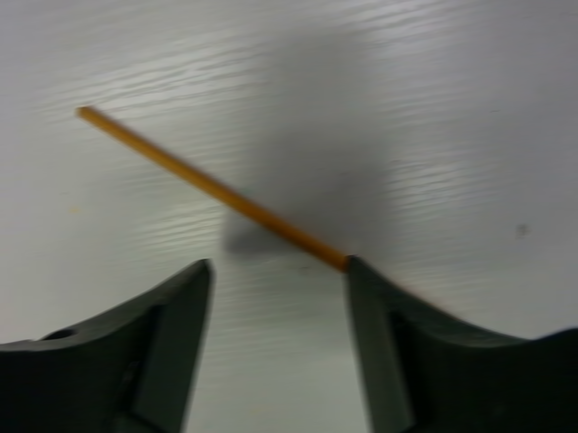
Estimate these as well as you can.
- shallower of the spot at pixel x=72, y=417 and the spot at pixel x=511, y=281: The spot at pixel x=72, y=417.
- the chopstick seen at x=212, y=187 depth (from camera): 15.0 centimeters.
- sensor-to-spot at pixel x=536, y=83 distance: 12.6 centimeters.
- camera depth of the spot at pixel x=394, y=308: 9.0 centimeters.
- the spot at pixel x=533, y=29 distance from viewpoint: 12.0 centimeters.
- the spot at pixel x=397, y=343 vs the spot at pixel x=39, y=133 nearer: The spot at pixel x=397, y=343.
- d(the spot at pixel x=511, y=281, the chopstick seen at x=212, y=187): 13.8 centimeters.
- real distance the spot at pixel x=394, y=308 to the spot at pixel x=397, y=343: 1.2 centimeters.
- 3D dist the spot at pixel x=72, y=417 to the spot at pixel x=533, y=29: 16.5 centimeters.
